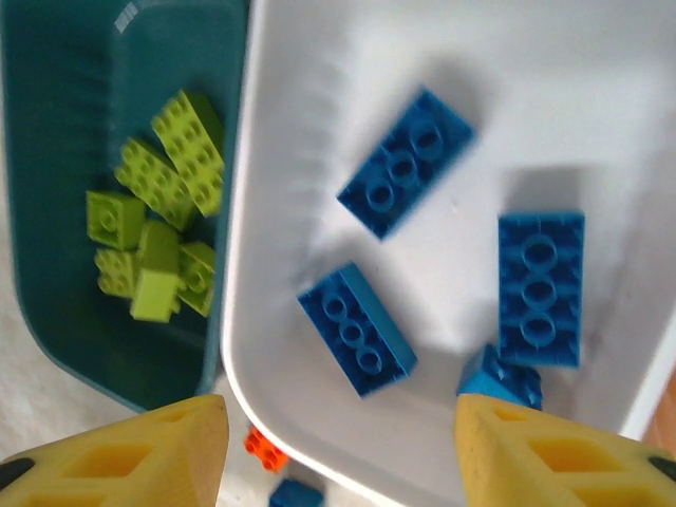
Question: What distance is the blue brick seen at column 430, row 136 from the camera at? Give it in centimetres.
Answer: Approximately 18.0 cm.

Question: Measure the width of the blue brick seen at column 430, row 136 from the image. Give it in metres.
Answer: Approximately 0.030 m.

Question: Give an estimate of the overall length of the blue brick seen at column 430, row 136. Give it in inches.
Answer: 2.5 in.

